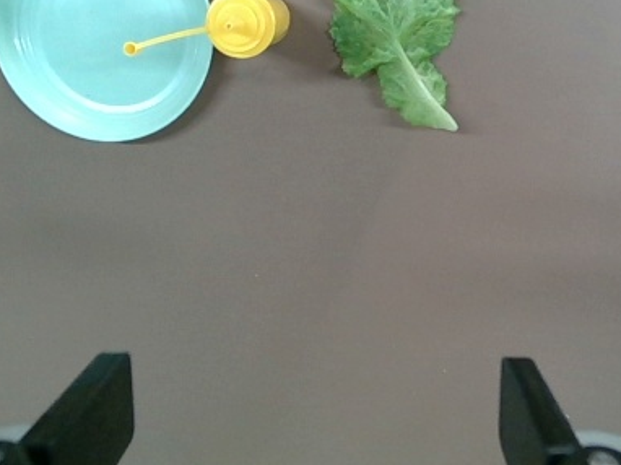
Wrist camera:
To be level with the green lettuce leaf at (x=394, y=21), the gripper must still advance 397 mm.
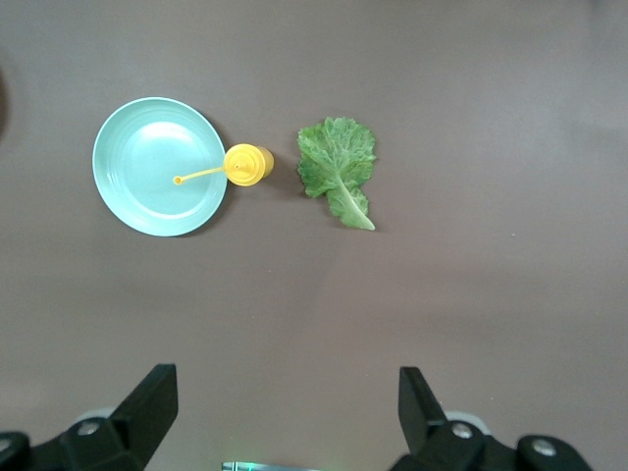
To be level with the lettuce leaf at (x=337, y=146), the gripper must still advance 401 mm.
